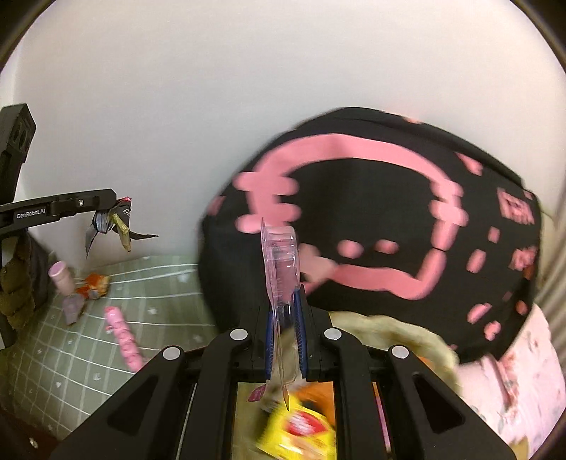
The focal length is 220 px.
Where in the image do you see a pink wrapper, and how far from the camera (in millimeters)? (124, 340), 253 millimetres
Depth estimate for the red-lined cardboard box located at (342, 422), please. No red-lined cardboard box in this image.
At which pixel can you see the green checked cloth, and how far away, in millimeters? (159, 301), 324 millimetres
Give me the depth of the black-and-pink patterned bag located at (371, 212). 236 millimetres.
